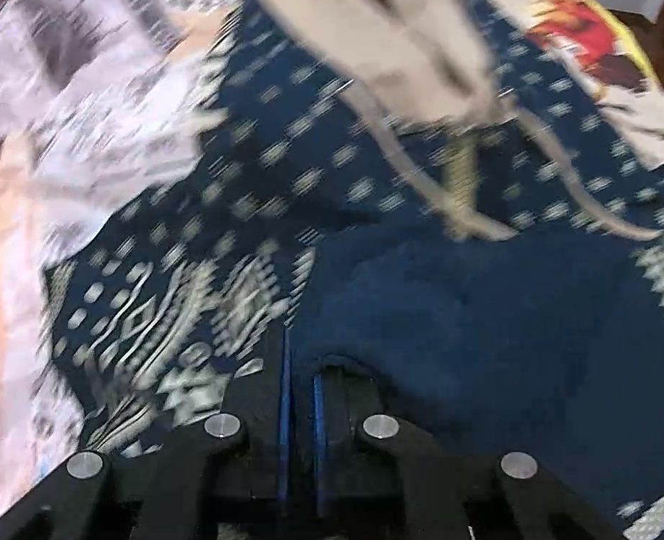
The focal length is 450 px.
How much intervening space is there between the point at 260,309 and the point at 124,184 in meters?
0.125

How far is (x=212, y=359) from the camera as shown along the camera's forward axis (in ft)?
0.700

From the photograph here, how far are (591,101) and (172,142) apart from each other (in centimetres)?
28.1

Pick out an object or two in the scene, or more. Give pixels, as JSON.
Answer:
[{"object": "hoodie", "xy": [445, 296]}]

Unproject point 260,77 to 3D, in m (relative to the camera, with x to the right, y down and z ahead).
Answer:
(-0.040, -0.109, 0.234)

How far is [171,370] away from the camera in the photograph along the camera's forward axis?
0.668ft

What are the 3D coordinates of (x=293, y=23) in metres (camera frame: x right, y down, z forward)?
(-0.025, -0.168, 0.271)

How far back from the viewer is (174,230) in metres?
0.250

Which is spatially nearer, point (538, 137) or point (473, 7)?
point (538, 137)

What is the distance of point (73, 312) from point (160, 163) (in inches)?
4.16

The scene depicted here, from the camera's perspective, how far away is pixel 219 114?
25.1 centimetres

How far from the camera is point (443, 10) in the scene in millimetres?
262

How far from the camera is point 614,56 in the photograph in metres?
0.334

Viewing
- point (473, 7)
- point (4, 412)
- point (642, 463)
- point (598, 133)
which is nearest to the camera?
point (642, 463)

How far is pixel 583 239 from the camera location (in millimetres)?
214

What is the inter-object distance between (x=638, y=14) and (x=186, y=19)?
2293mm

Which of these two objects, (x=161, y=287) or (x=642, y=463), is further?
(x=161, y=287)

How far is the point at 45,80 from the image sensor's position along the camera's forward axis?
0.332m
